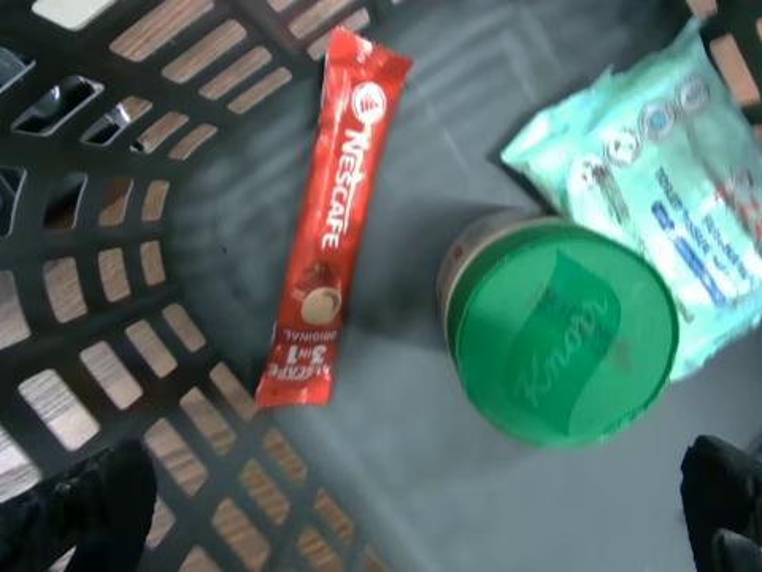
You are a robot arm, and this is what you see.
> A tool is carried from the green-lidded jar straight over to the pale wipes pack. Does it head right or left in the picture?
right
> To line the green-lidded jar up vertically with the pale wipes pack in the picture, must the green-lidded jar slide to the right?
yes
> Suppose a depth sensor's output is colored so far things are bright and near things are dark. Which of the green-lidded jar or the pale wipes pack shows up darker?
the green-lidded jar
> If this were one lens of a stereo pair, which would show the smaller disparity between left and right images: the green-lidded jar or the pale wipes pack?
the pale wipes pack
